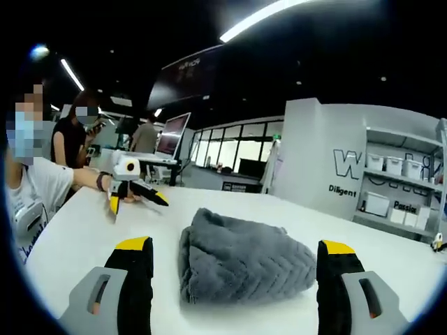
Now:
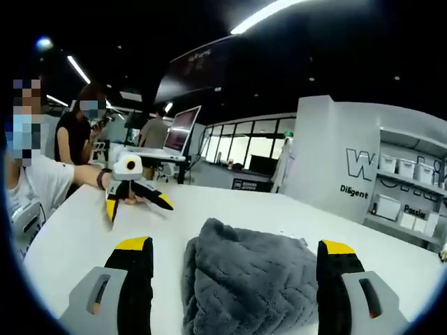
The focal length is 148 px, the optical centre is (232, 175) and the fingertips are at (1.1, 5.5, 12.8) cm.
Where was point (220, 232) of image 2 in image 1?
[209, 218]
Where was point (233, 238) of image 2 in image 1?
[220, 223]
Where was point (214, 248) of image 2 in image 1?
[204, 230]
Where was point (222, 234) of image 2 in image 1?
[210, 220]
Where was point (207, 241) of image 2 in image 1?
[198, 225]
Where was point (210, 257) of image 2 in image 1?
[201, 236]
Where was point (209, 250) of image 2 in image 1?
[200, 232]
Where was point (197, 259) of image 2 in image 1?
[190, 238]
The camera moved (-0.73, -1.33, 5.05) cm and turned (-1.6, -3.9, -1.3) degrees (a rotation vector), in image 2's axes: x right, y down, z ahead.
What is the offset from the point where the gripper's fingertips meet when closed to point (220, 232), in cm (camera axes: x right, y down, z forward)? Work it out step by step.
Match in image 1: (209, 218)
Lens distortion: too large to triangulate
Depth ≈ 19.5 cm
Right of the camera ≈ -1.6 cm
Down from the camera ≈ 8.1 cm
From the fingertips = (right, down, depth) − fingertips = (-1.6, 8.1, 19.5) − (1.1, 5.5, 12.8) = (-2.7, 2.6, 6.7) cm
Between the fingers? no
